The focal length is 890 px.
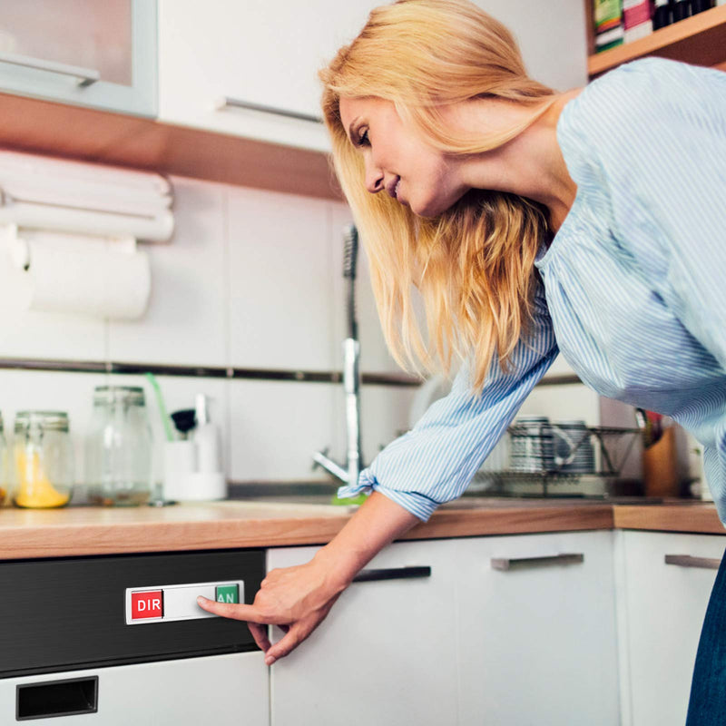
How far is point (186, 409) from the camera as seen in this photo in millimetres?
1631

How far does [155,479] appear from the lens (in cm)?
162

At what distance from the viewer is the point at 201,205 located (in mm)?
1721

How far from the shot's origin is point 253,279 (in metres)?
1.77

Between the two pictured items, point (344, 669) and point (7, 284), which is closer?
point (344, 669)

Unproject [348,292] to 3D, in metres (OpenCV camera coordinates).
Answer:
(-0.03, -0.14, 1.72)

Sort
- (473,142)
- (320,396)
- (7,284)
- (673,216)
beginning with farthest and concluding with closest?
(320,396), (7,284), (473,142), (673,216)

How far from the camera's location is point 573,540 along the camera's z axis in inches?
53.5

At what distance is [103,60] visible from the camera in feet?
4.42

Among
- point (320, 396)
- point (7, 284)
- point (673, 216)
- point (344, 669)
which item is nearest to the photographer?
point (673, 216)

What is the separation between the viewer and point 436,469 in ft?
3.75

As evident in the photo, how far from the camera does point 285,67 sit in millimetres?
1497

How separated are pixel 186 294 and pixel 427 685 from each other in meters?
0.86

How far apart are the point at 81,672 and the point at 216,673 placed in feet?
0.51

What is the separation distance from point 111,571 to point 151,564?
0.05m

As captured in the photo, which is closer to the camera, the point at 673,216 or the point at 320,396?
the point at 673,216

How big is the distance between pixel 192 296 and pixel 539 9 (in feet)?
2.98

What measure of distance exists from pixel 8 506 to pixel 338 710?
0.67m

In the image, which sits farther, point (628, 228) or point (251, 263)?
point (251, 263)

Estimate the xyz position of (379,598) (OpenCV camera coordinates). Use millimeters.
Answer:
(22, 305, 1154)

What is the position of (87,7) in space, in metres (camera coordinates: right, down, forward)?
(-0.42, -0.54, 1.35)

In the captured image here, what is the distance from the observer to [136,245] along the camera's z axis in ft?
5.31

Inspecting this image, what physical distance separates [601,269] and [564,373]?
1073 millimetres
